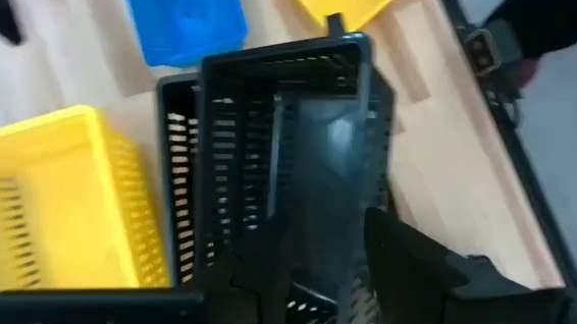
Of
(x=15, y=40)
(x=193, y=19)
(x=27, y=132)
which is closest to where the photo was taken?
(x=27, y=132)

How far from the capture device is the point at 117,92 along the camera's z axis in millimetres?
432

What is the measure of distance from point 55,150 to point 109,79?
0.24 meters

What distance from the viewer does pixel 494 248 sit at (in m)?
0.37

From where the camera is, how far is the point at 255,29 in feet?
1.33

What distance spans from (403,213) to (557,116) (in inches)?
42.79

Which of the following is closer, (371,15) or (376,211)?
(376,211)

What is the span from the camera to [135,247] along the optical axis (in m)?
0.20

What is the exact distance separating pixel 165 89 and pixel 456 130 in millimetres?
320

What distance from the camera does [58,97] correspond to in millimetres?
437

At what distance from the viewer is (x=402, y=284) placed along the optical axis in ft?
0.25

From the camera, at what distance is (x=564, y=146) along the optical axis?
3.583ft

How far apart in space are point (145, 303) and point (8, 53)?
563mm

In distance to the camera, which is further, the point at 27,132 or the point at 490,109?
the point at 490,109

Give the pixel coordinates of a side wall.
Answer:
(375, 200)

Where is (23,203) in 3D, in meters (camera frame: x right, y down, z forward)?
(-0.195, 0.031, 0.245)

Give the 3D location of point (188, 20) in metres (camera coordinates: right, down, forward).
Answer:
(-0.124, -0.175, 0.412)

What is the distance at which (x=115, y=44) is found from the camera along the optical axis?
1.420 feet
